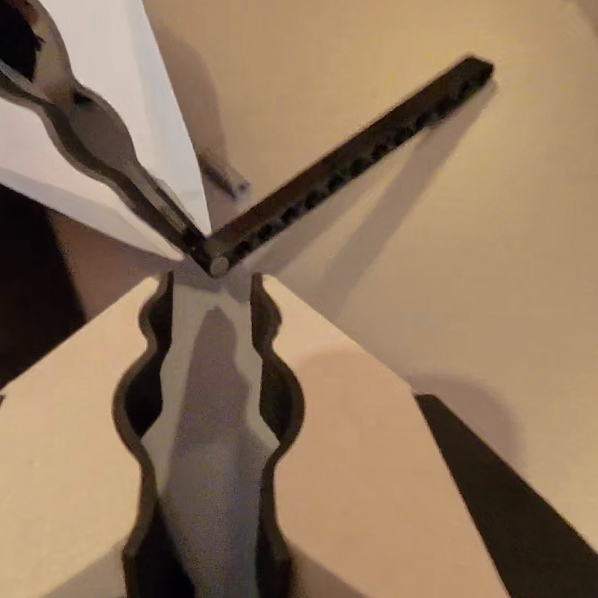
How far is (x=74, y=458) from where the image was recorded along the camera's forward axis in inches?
3.00

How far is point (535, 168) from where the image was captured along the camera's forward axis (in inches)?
6.91

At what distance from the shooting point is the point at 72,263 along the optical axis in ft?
0.74

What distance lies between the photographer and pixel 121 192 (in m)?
0.14

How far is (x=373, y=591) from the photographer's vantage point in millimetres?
66

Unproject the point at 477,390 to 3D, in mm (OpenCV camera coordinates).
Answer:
(44, 25, 160)

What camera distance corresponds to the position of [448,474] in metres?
0.08

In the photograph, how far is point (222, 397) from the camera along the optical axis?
7.24 inches

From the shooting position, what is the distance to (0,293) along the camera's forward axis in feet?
0.68

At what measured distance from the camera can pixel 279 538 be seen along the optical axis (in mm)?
70
